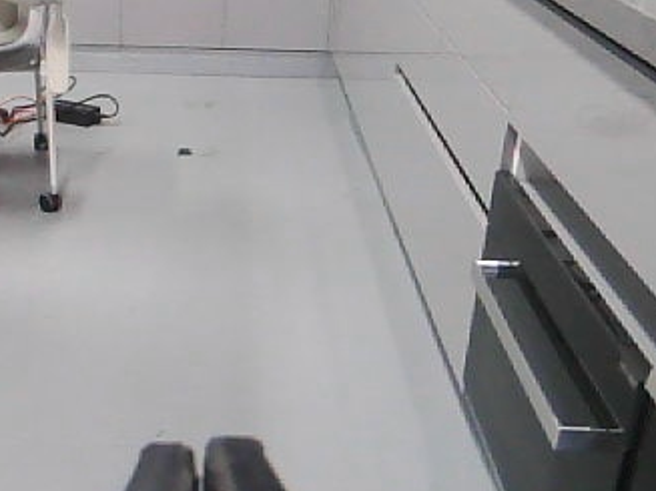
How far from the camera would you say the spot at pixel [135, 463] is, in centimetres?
158.4
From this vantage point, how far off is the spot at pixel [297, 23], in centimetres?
386.2
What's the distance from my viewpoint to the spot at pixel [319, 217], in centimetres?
260.3
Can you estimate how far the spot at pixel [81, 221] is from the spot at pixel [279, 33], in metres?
1.651
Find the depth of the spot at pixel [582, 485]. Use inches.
43.1
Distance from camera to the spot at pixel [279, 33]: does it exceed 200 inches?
no
